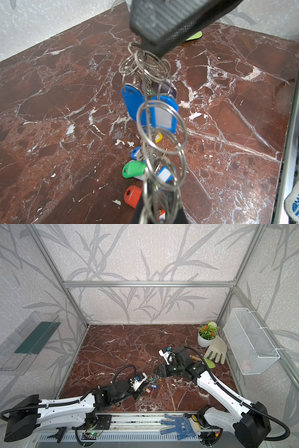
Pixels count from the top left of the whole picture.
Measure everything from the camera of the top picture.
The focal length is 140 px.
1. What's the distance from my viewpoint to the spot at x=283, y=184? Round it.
20 cm
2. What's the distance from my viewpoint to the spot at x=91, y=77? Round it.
38 cm
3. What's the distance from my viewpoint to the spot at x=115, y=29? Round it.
52 cm
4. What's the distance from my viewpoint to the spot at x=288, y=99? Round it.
28 cm
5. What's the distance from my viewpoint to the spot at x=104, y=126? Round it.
29 cm
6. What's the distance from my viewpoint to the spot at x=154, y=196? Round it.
8 cm
